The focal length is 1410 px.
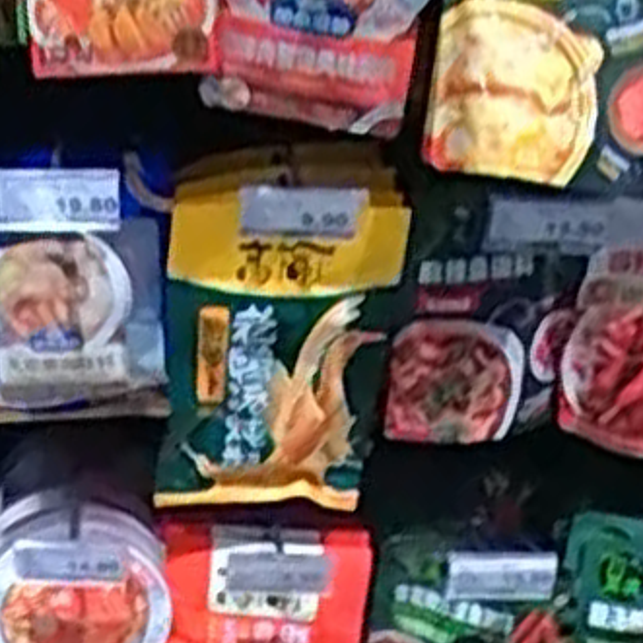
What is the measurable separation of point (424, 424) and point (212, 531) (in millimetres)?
220

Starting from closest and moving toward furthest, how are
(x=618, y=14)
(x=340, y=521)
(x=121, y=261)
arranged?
(x=618, y=14), (x=121, y=261), (x=340, y=521)

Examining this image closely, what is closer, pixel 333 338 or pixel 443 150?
pixel 443 150

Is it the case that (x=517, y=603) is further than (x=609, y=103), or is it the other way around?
(x=517, y=603)

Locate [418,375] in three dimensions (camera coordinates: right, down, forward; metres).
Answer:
(0.087, 0.049, 1.282)

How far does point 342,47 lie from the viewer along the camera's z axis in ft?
3.55

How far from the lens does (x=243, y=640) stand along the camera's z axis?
52.21 inches

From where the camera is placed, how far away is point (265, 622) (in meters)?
1.32

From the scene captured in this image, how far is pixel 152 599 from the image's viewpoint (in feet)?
4.26

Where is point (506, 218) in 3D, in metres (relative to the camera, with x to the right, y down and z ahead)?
(0.138, -0.076, 1.100)

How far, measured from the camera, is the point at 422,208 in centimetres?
122.1

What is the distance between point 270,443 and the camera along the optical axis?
3.977ft

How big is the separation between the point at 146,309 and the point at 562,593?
19.32 inches

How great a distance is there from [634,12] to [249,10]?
0.27 m

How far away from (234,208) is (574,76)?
263 millimetres

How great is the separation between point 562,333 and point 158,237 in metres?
0.39

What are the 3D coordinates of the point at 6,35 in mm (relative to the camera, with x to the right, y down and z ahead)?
(-254, -230, 1153)

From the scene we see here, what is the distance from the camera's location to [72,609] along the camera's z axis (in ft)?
4.22

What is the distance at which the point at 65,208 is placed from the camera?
104.4cm

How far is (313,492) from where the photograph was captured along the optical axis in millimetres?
1242

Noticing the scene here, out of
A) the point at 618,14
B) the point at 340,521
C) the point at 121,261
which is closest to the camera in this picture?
the point at 618,14

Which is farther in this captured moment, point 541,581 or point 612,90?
point 541,581

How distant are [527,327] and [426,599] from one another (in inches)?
11.06
